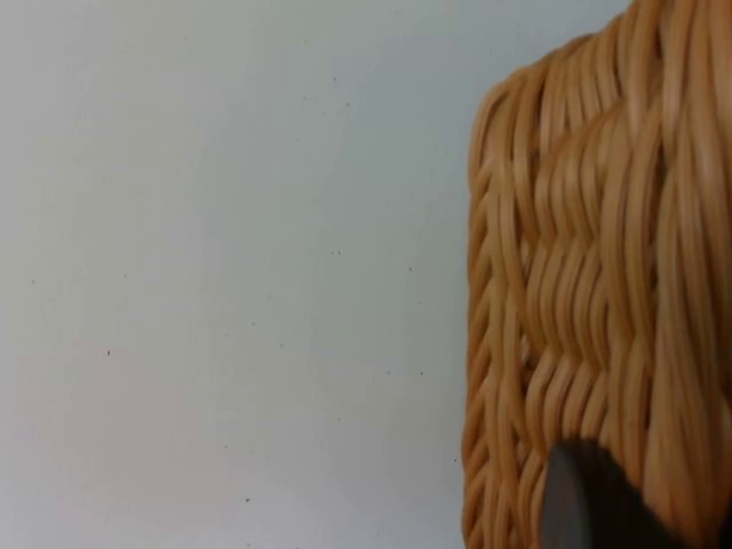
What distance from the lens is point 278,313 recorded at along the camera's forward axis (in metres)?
0.24

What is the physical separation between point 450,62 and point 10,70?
0.492 ft

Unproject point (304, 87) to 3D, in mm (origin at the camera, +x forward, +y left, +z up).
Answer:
(242, 23, 69)

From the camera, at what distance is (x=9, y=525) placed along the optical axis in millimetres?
202

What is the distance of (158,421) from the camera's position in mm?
223

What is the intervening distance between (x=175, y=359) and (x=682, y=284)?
0.17 meters

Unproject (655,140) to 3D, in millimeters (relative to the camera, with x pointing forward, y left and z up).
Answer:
(91, -37, 19)

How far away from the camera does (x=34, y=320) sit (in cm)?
20.5

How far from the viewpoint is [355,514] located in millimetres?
255

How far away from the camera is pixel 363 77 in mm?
253

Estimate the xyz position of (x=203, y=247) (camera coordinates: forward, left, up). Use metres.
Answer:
(0.229, 0.054, 0.013)

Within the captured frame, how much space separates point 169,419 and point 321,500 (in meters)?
0.06

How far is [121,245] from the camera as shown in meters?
0.22

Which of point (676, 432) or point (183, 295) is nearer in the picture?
point (676, 432)

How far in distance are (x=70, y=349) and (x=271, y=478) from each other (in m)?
0.08

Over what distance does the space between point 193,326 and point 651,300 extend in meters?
0.17

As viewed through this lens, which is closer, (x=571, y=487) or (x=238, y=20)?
(x=571, y=487)

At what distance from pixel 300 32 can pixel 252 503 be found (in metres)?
0.16

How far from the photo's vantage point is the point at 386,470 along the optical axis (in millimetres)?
260

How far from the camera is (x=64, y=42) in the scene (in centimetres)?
20.3

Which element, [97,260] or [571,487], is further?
[97,260]
